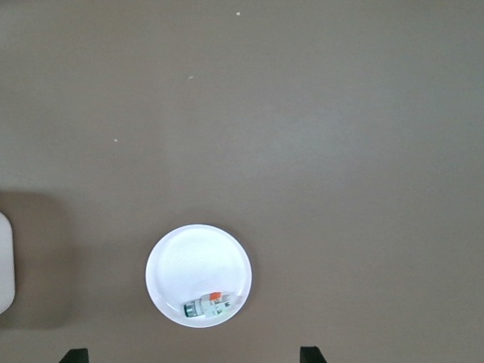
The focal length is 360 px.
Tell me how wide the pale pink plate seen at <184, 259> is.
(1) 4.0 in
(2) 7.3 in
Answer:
2
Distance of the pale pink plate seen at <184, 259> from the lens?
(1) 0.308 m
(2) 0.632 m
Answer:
2
